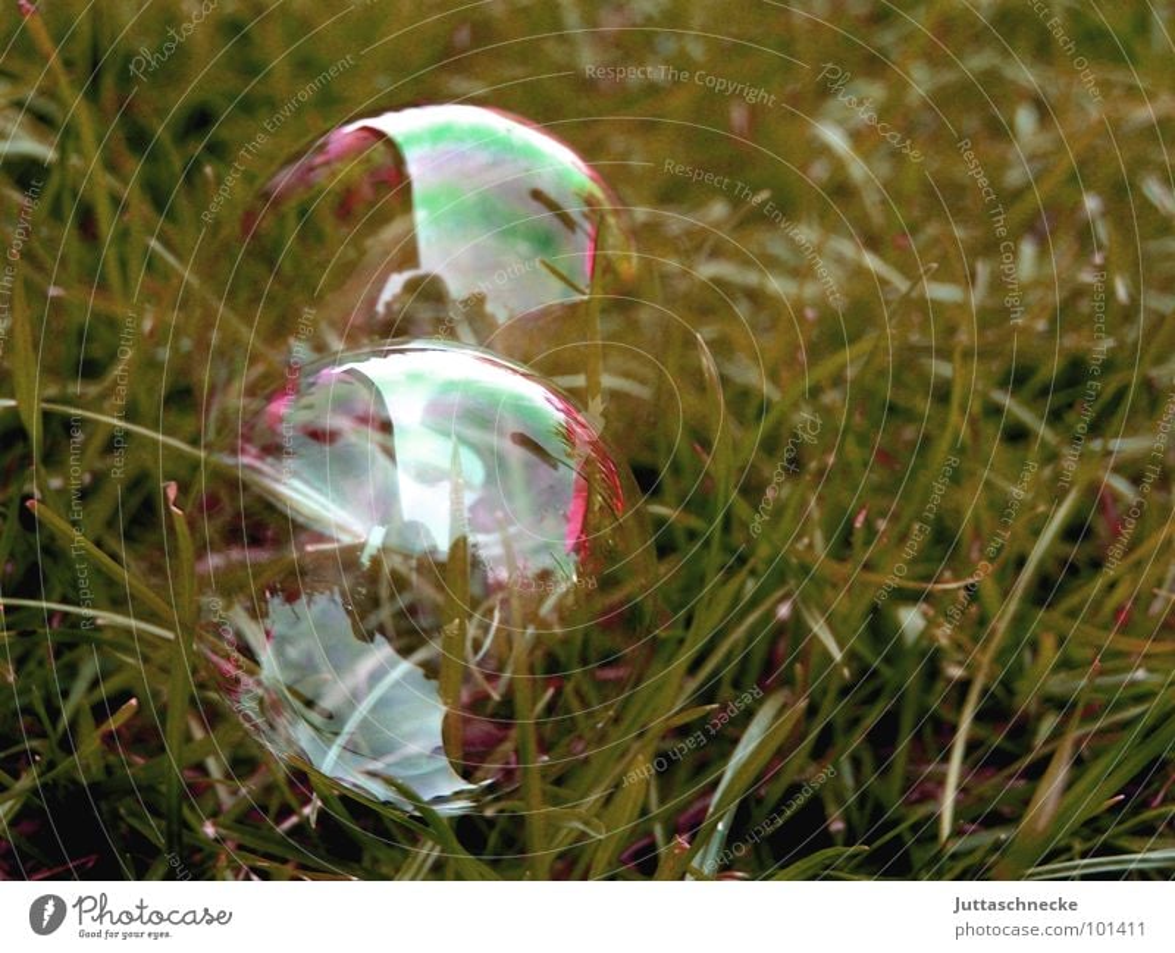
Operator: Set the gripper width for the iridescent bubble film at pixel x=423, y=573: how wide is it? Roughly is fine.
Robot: 2 inches
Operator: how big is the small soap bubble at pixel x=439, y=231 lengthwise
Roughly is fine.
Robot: 2 inches
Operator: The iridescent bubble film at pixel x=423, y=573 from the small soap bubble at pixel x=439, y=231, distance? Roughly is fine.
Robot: 2 inches
